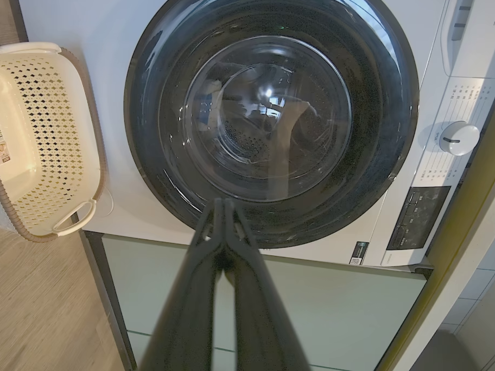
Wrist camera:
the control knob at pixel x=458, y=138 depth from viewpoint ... 0.404 metres
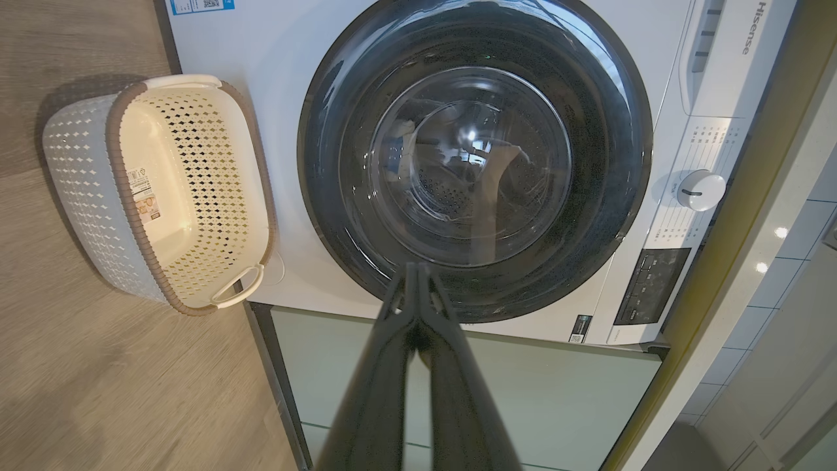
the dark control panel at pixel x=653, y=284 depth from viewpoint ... 0.480 metres
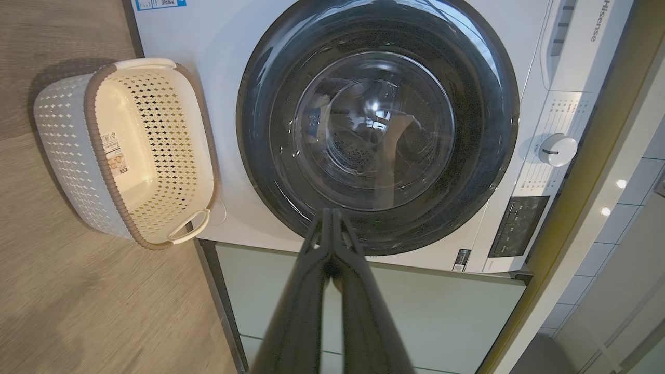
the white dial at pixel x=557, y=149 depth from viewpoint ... 0.402 metres
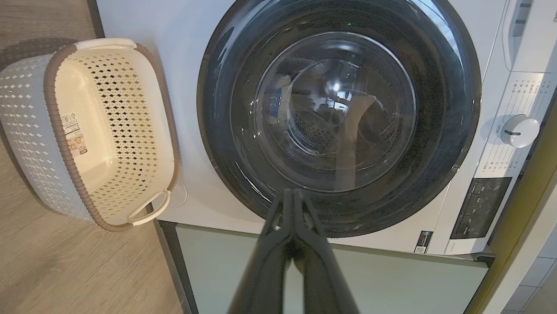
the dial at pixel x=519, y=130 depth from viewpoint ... 0.403 metres
